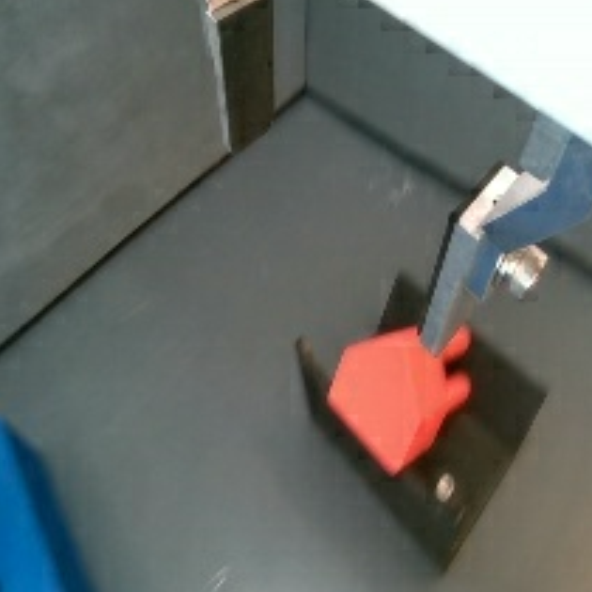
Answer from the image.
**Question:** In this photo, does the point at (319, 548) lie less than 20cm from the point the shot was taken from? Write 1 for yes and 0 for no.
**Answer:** 0

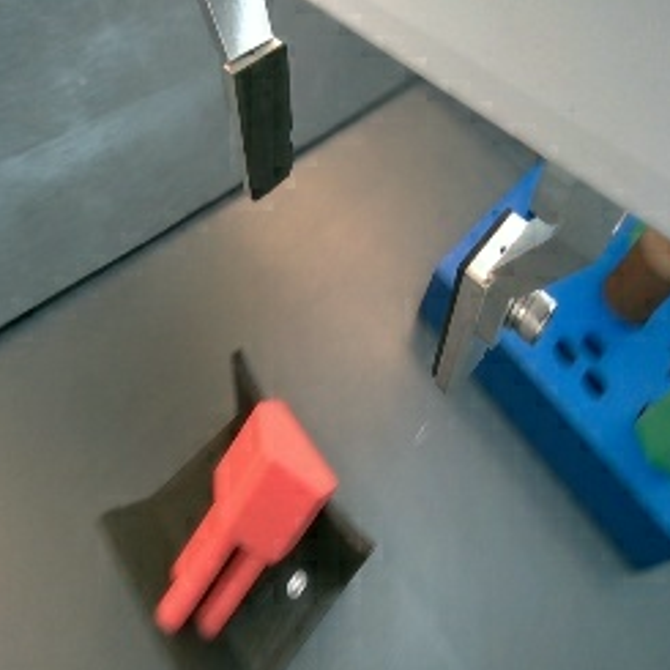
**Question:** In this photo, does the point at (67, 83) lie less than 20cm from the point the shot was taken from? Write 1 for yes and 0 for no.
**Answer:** 0

